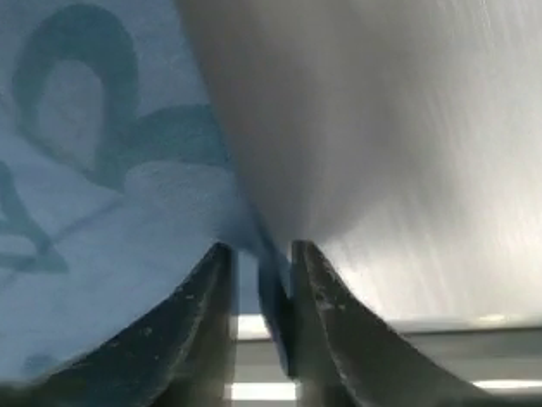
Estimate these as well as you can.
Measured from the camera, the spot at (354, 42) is 0.156 m away.
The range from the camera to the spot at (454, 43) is 0.149 m.
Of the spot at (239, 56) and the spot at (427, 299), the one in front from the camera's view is the spot at (239, 56).
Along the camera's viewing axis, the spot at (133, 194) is 0.179 m out.
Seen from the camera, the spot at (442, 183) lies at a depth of 0.175 m.
